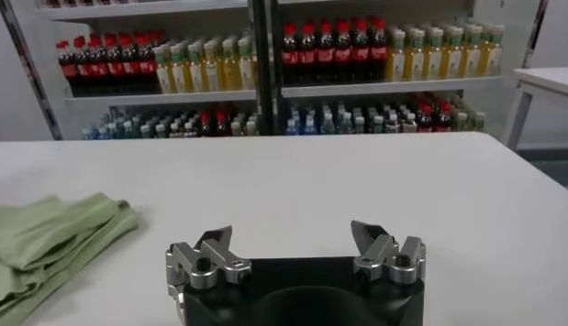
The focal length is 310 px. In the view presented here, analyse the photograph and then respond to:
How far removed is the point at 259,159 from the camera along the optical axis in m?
0.523

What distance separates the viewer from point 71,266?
32.3cm

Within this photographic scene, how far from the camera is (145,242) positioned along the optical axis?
0.358 metres

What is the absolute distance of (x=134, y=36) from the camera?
1503 millimetres

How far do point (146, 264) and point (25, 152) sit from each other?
486 mm

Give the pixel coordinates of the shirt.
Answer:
[43,245]

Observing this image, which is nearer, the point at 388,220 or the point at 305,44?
the point at 388,220

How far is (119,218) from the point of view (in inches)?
15.11

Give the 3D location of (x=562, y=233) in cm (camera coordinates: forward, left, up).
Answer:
(33.4, -31.1, -7.8)

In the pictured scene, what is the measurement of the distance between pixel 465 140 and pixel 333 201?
0.999 feet

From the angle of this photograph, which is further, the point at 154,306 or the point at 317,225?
the point at 317,225

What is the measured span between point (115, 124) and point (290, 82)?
34.15 inches

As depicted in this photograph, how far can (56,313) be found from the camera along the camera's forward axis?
280 millimetres

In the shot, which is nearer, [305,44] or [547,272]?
[547,272]

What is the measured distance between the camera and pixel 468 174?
1.467ft

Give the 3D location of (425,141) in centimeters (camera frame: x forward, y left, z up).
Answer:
(54.9, -25.6, 3.9)

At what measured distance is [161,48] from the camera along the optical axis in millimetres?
1312

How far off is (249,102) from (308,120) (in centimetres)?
34.2
